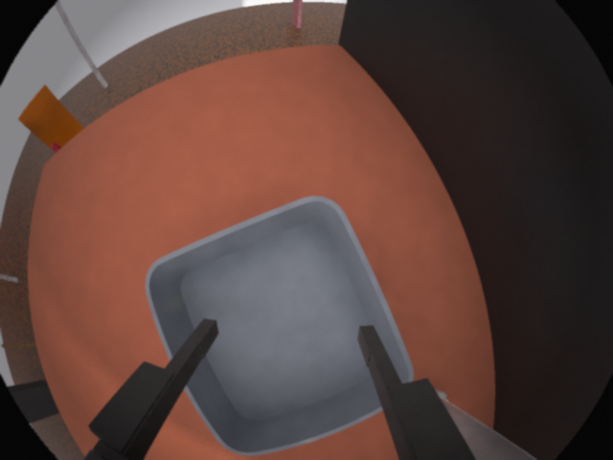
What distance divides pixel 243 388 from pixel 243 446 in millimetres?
88

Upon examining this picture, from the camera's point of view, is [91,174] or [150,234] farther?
[91,174]

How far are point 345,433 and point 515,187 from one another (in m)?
0.45

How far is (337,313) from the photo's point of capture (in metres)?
0.27

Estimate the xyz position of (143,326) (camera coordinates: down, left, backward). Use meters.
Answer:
(0.152, 0.258, -0.237)

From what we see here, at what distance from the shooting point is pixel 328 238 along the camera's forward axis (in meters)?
0.29

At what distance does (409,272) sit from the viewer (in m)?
0.29

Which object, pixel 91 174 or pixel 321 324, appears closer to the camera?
pixel 321 324

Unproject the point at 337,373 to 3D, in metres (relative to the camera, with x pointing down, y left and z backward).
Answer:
(0.198, -0.043, -0.243)

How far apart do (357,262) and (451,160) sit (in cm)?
27.3

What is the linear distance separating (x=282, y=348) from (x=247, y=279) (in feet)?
0.34

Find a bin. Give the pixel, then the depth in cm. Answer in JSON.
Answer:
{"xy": [277, 326], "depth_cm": 25.7}

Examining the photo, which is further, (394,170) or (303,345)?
(394,170)

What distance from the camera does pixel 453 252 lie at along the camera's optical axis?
306 mm

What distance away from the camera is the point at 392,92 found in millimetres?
377

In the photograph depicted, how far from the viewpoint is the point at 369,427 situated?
21.7cm

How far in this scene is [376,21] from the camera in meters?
0.29

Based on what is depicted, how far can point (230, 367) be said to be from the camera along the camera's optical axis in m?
0.23
